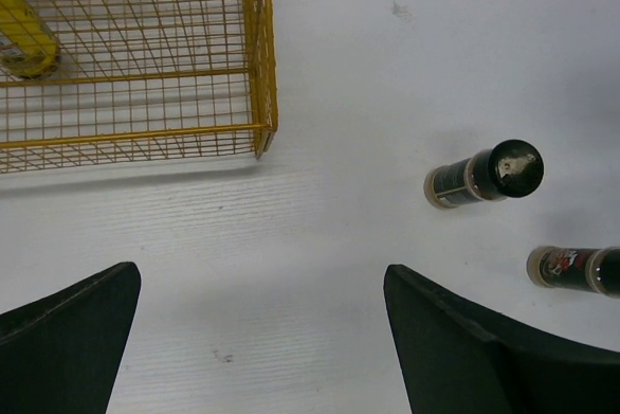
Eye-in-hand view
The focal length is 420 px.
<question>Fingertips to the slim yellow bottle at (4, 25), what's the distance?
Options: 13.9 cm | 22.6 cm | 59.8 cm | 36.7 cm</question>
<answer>22.6 cm</answer>
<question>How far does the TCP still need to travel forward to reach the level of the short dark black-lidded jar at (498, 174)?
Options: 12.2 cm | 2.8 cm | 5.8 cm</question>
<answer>12.2 cm</answer>
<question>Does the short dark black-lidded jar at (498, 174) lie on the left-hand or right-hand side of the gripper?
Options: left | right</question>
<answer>right</answer>
